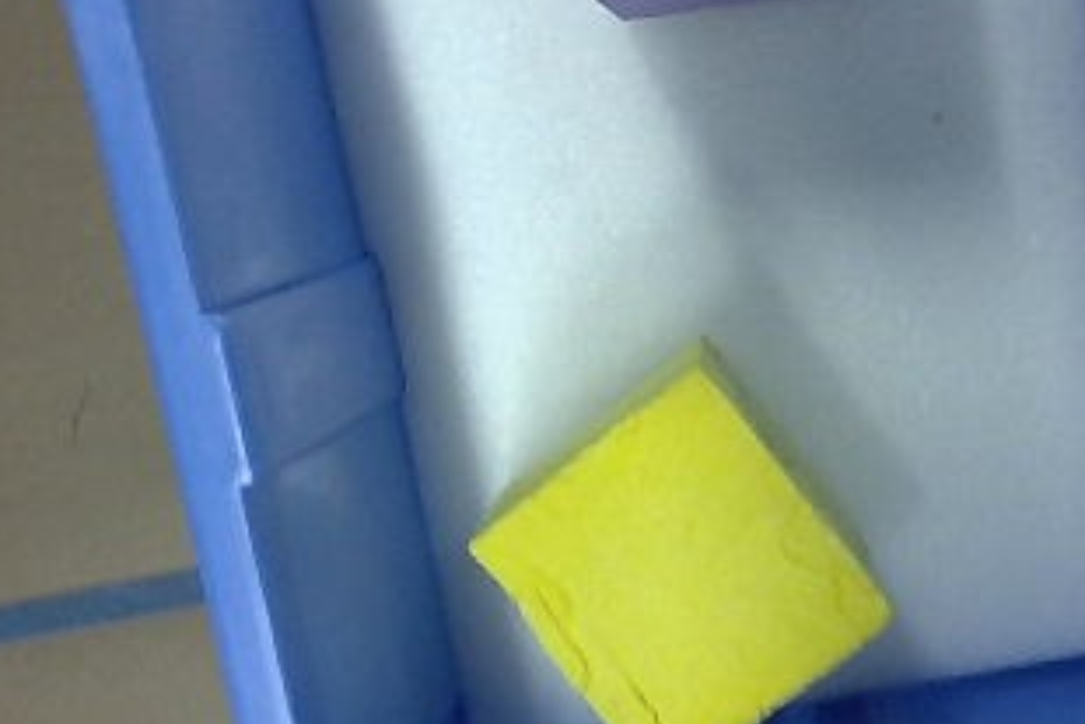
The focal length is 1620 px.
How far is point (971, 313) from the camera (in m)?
0.36
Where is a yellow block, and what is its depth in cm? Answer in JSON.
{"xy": [677, 571], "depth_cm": 31.0}
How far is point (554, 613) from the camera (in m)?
0.31
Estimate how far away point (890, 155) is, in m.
0.36
